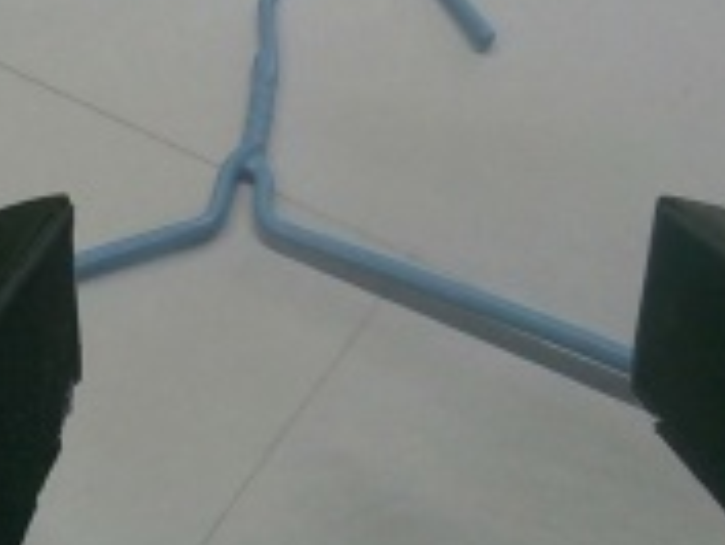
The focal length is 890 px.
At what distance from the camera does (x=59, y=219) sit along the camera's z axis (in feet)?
0.30

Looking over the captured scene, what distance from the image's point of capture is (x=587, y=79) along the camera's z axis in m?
0.21

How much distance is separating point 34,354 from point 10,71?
0.557ft

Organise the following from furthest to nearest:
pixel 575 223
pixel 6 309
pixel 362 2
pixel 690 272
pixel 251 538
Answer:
1. pixel 362 2
2. pixel 575 223
3. pixel 251 538
4. pixel 690 272
5. pixel 6 309

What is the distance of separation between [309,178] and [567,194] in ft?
0.18

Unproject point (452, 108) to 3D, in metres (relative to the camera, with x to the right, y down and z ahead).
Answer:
(0.021, -0.038, 0.208)

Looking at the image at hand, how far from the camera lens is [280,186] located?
199 millimetres

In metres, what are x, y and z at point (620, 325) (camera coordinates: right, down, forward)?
(0.048, 0.010, 0.174)

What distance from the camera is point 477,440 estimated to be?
164 millimetres

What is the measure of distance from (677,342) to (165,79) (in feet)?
0.52

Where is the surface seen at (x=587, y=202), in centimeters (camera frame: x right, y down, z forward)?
(4.6, -1.5, 19.0)

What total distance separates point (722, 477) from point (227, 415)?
0.10 m

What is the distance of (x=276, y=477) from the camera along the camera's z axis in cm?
16.2

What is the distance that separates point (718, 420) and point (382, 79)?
139 mm

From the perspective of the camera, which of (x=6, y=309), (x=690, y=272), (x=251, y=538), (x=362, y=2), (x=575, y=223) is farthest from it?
(x=362, y=2)

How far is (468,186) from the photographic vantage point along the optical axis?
195 millimetres

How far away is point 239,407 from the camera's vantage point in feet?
0.56

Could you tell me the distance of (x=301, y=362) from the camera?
17.4cm

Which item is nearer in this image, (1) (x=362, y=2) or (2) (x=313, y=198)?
(2) (x=313, y=198)

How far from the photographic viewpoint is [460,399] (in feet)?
0.55

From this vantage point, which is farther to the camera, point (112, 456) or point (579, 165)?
point (579, 165)

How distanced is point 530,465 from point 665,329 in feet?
0.21
